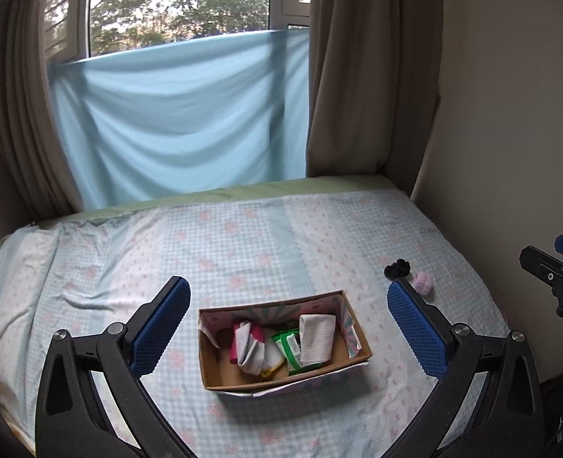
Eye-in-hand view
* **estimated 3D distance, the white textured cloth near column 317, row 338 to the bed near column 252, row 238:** 38.0cm.
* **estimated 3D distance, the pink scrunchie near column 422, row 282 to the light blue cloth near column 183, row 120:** 107.9cm.
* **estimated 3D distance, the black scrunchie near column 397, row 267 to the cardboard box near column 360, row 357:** 30.4cm.
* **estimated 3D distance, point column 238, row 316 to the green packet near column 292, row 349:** 13.3cm.
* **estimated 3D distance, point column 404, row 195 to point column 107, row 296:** 114.8cm.
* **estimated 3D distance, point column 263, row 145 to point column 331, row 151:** 33.8cm.
